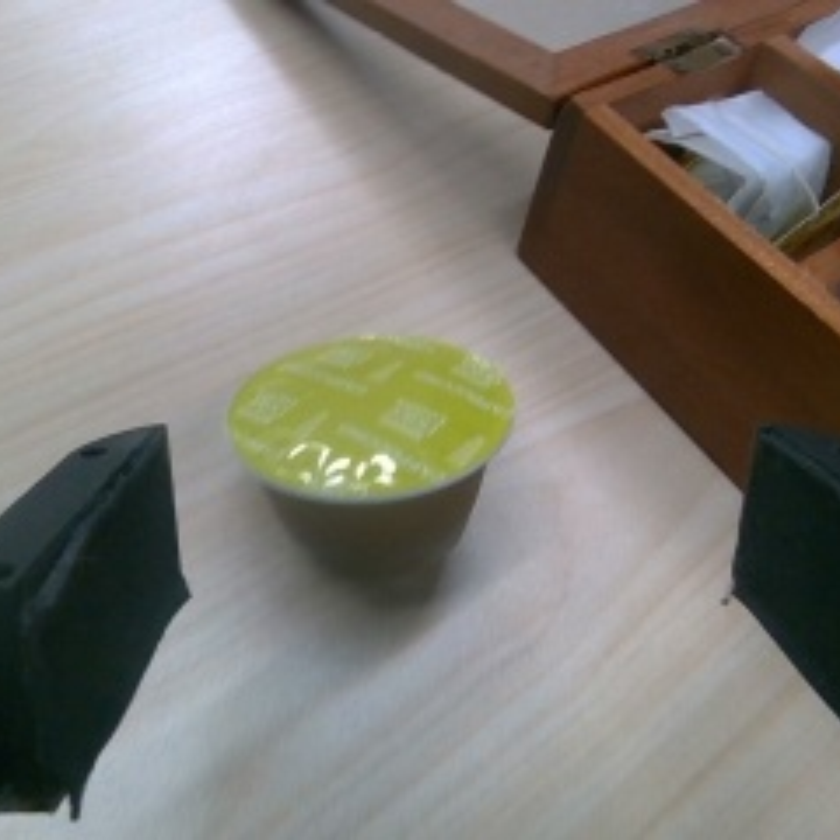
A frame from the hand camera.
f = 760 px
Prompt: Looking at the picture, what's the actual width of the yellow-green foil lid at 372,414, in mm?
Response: I'd put it at 51 mm.

